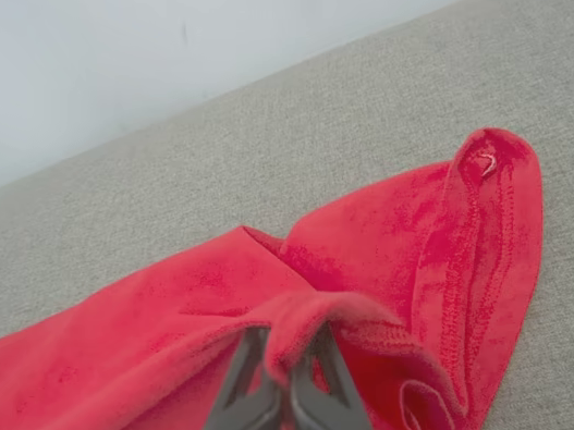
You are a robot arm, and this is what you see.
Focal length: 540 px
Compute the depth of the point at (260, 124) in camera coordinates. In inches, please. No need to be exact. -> 15 in
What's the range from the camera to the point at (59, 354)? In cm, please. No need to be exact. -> 26 cm
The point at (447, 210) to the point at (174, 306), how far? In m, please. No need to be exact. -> 0.13 m
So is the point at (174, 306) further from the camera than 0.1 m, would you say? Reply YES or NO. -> YES
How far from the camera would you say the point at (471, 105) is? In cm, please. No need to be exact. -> 30 cm
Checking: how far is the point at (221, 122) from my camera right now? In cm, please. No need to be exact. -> 40 cm
